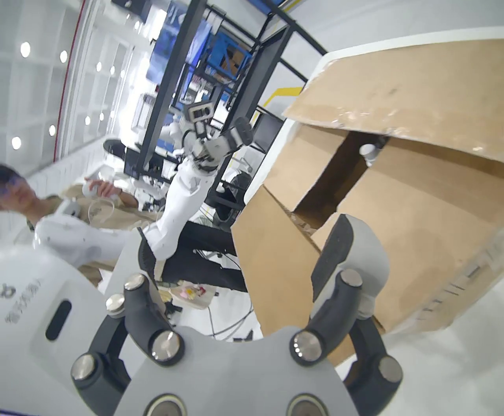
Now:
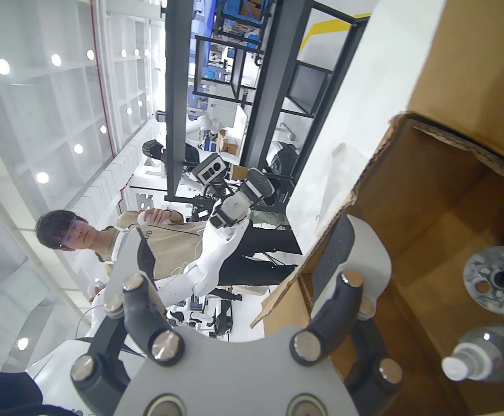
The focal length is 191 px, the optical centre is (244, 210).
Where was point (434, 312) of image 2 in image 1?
hidden
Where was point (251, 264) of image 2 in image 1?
[201, 261]
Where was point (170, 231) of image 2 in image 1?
[123, 214]
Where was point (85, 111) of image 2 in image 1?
[38, 108]
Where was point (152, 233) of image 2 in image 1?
[102, 212]
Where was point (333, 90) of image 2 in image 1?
hidden
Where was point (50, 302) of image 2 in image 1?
out of view
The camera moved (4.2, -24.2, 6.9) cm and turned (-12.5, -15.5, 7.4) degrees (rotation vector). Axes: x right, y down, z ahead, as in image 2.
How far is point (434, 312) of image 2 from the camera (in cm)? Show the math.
Match in image 1: hidden, so can't triangulate
Depth: about 22.6 cm
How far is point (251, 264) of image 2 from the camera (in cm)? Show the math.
Match in image 1: (201, 261)
Lens distortion: small
Without the rotation = (201, 261) rotated by (12.5, 15.5, -7.4) degrees = (258, 219)
Parallax in y = 219 - 264 = -45 px
Pixels from centre = 219 - 210 = 9 px
Depth = (focal length * move down - pixels from centre * move ahead) / parallax = (191 * (-24.2) - 9 * 6.9) / (-45) = (-4622.2 - 62.1) / (-45) = -4684.3 / (-45) = 104.1 cm
